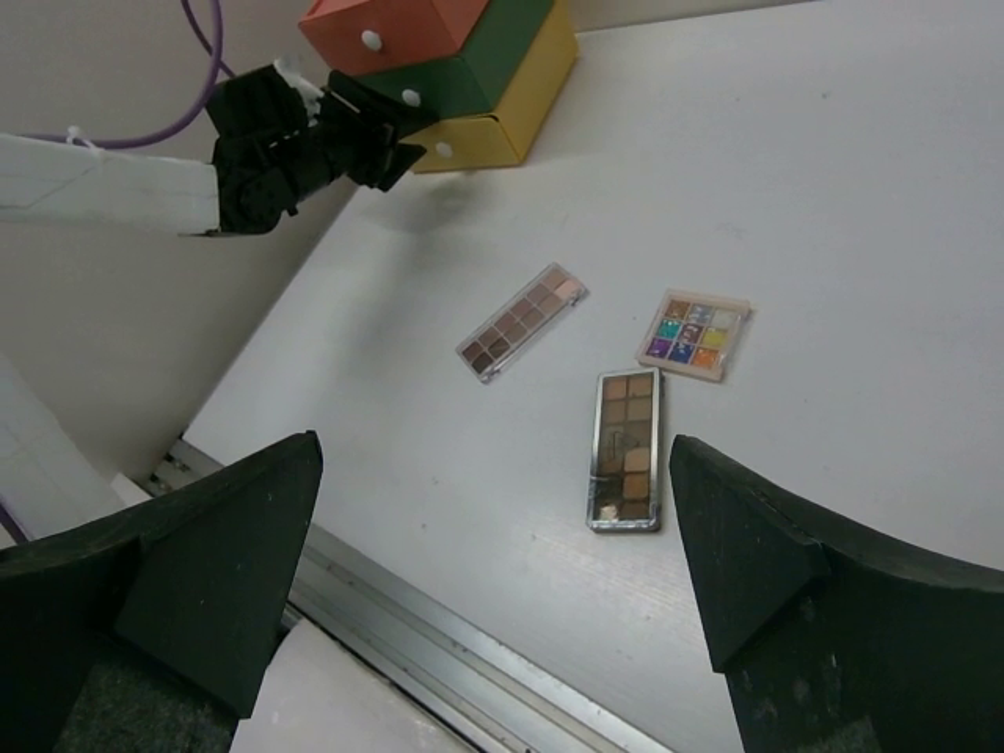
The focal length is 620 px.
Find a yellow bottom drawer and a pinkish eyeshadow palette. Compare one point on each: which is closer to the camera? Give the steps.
Yellow bottom drawer: pixel (493, 140), depth: about 69.3 cm
Pinkish eyeshadow palette: pixel (692, 336), depth: about 48.9 cm
Compare the depths: 48.9 < 69.3
Closer to the camera: pinkish eyeshadow palette
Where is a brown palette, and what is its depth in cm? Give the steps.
Pixel: (625, 435)
Edges: (593, 449), (657, 450)
Size in pixels = sqrt((657 - 593)^2 + (450 - 449)^2) = 64 px
Physical size: about 4.9 cm
Distance = focal length * physical size / size in pixels = 620 * 4.9 / 64 = 47.5 cm
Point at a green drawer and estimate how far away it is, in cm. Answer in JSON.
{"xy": [458, 85], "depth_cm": 64.1}
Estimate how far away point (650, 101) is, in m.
0.673
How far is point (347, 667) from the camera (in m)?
0.472
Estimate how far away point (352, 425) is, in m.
0.621
